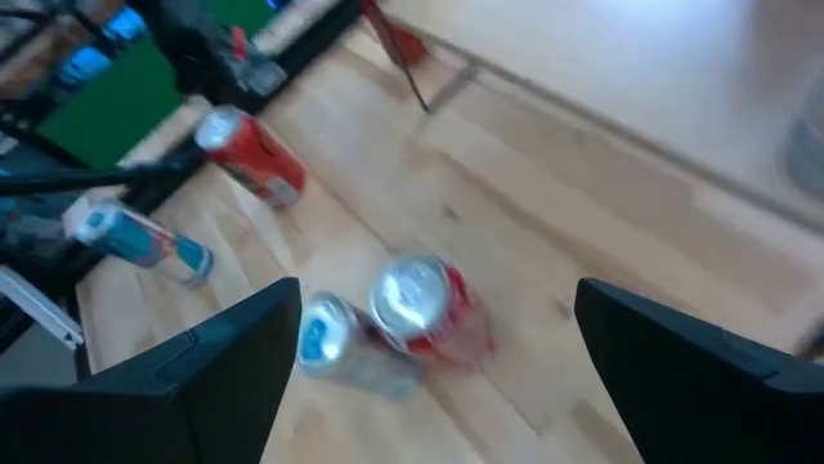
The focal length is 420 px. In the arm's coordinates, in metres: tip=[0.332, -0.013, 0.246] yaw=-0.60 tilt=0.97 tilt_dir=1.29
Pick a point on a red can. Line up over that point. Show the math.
Red can: at (420, 303)
Spot straight below the gripper: (570, 416)
Offset right in the picture ≈ -0.063 m
Offset up in the picture ≈ 0.053 m
Picture right, in the arm's axes = (cos(yaw), sin(yaw)) = (cos(-0.60), sin(-0.60)) = (0.825, -0.565)
Picture up, in the arm's axes = (-sin(yaw), cos(yaw)) = (0.565, 0.825)
Move = offset right × picture right + offset up × picture up = -0.063 × (0.825, -0.565) + 0.053 × (0.565, 0.825) = (-0.022, 0.079) m
Target = tip + move = (0.332, -0.013) + (-0.022, 0.079) = (0.310, 0.066) m
Distance to move = √((-0.022)² + 0.079²) = 0.082 m
Lined up before moving (within 0.02 m)? 0.082 ≥ 0.02, so no
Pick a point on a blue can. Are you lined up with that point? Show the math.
Blue can: at (332, 337)
Spot straight below the gripper: (570, 416)
Offset right in the picture ≈ -0.116 m
Offset up in the picture ≈ 0.035 m
Picture right, in the arm's axes = (cos(yaw), sin(yaw)) = (cos(-0.60), sin(-0.60)) = (0.825, -0.565)
Picture up, in the arm's axes = (-sin(yaw), cos(yaw)) = (0.565, 0.825)
Move = offset right × picture right + offset up × picture up = -0.116 × (0.825, -0.565) + 0.035 × (0.565, 0.825) = (-0.076, 0.094) m
Target = tip + move = (0.332, -0.013) + (-0.076, 0.094) = (0.256, 0.081) m
Distance to move = √((-0.076)² + 0.094²) = 0.121 m
Lined up (within 0.02 m)? 0.121 ≥ 0.02, so no
